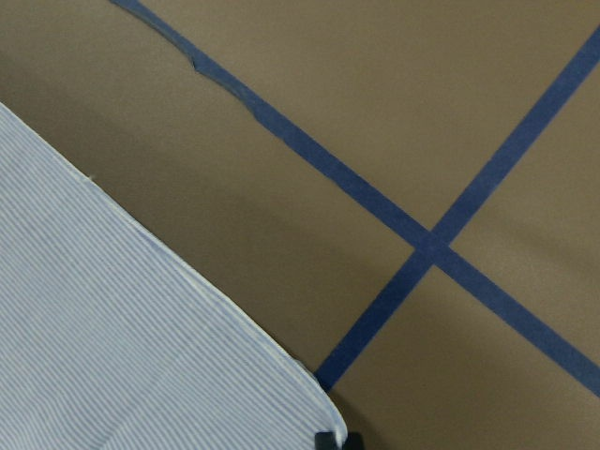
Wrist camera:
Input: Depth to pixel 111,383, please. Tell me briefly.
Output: Pixel 111,383 sits about 19.3 centimeters away.
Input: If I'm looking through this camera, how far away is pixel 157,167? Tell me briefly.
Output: That's 21.4 centimeters.
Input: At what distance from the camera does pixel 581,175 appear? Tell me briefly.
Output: It's 18.9 centimeters away.
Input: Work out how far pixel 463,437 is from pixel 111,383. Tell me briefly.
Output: It comes to 15.5 centimeters.
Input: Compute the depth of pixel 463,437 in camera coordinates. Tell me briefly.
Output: Depth: 18.4 centimeters.
